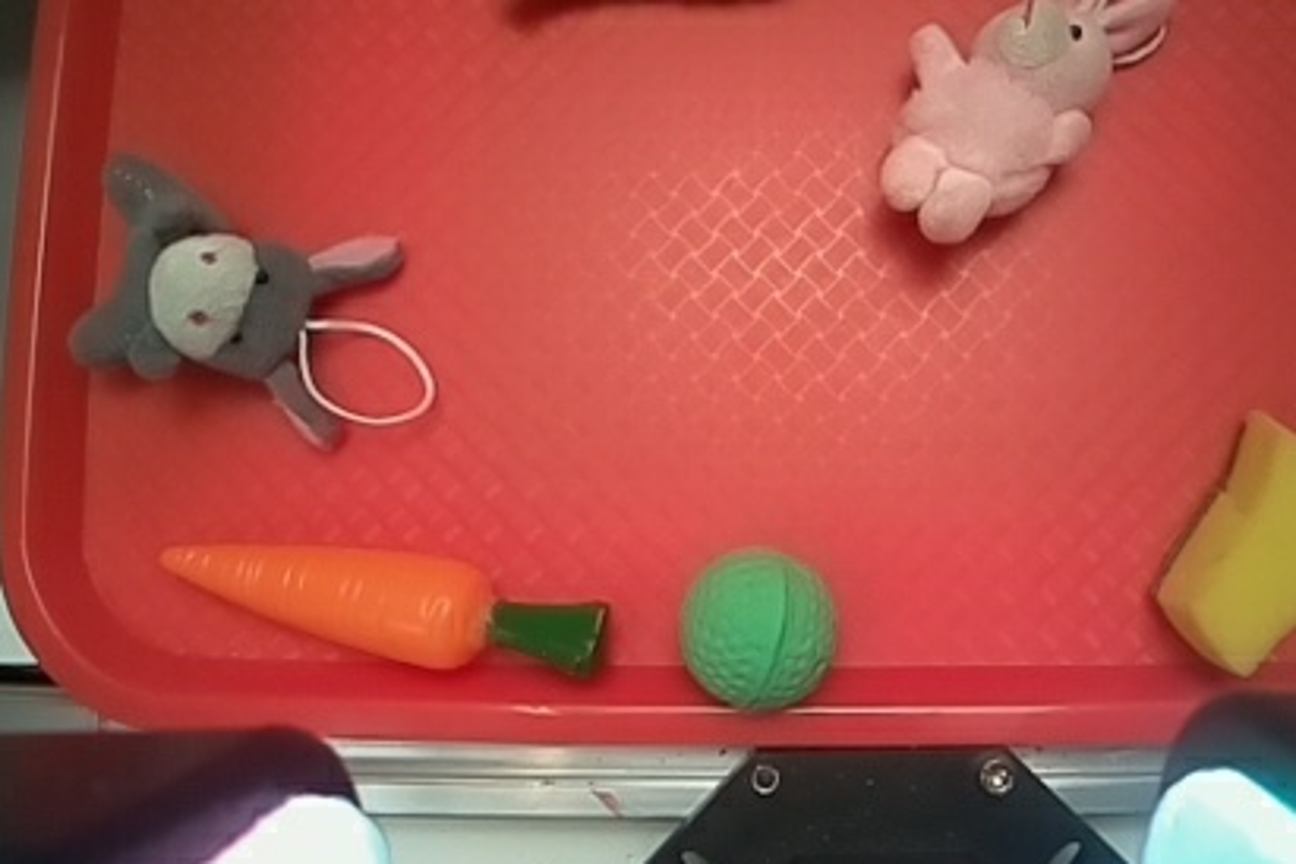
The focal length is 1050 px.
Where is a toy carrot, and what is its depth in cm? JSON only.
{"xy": [357, 600], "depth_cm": 27.1}
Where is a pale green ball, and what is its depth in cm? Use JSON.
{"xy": [758, 625], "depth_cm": 24.4}
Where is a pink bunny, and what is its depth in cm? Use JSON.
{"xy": [1010, 115], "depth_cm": 26.0}
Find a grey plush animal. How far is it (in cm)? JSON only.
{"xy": [212, 304], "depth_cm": 26.8}
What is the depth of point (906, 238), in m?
0.291
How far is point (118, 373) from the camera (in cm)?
29.3
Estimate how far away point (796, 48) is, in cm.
29.6
